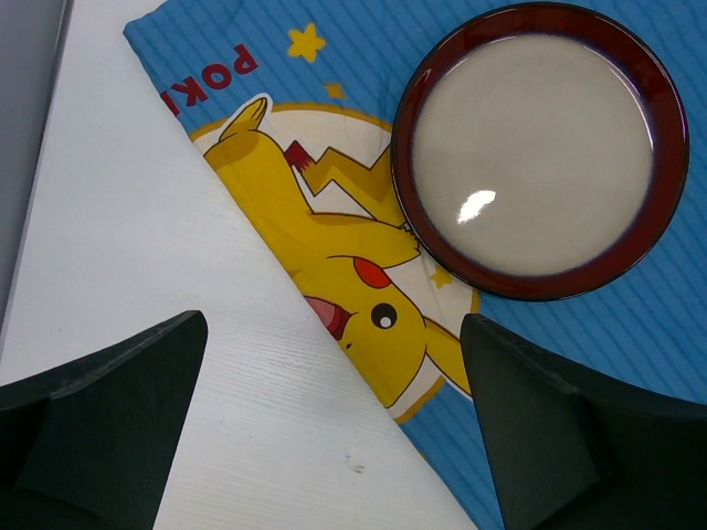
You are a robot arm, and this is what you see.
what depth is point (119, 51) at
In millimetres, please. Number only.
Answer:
318
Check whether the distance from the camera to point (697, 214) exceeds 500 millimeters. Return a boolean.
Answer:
False
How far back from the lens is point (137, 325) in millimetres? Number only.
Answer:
325
